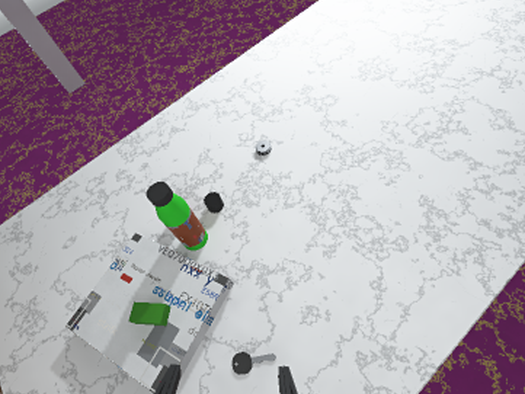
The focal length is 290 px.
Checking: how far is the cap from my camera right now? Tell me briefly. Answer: Close to 47.3 cm.
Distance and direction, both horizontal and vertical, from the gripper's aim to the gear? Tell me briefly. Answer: Shift 3.0 cm to the right and 7.9 cm up.
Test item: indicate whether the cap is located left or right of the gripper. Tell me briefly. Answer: The answer is left.
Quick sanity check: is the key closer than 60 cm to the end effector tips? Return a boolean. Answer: true
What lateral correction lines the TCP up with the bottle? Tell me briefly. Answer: Approximately 8.8 cm to the left.
